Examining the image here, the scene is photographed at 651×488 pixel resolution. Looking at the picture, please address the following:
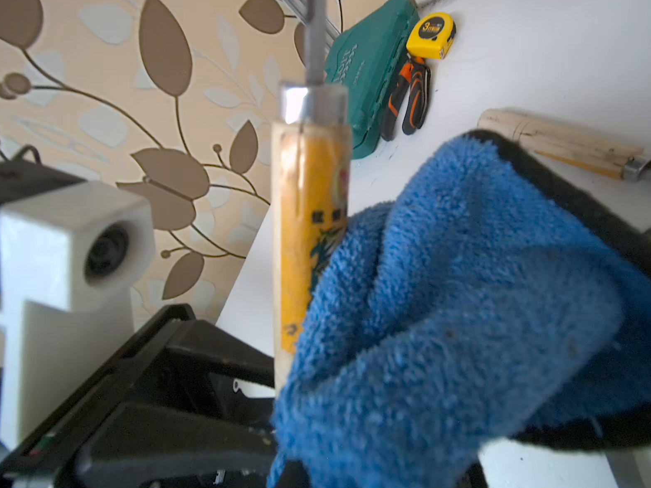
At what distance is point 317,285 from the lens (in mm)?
74

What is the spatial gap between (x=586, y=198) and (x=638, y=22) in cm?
29.2

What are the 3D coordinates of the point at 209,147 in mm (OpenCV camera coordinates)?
(-242, -193, 615)

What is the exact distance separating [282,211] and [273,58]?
27.12 inches

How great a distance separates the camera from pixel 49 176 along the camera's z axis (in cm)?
10.6

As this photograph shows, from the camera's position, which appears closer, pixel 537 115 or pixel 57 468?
pixel 57 468

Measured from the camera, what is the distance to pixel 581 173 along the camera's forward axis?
0.658ft

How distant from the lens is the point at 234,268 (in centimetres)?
70.3

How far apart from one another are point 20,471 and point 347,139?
0.505 feet

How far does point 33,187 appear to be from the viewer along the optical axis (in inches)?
3.92

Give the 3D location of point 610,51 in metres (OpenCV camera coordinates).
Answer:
(0.243, -0.153, 0.215)

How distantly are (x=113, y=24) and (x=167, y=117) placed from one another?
14.4 centimetres

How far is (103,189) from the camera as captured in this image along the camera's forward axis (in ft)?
0.36

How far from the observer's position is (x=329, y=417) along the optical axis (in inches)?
2.27

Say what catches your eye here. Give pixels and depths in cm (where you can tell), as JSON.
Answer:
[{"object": "held handle", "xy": [309, 211], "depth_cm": 6.9}, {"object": "blue rag", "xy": [483, 318]}]

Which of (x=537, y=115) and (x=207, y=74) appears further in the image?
(x=207, y=74)

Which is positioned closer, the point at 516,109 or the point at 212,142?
the point at 516,109

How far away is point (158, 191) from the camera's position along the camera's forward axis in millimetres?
589
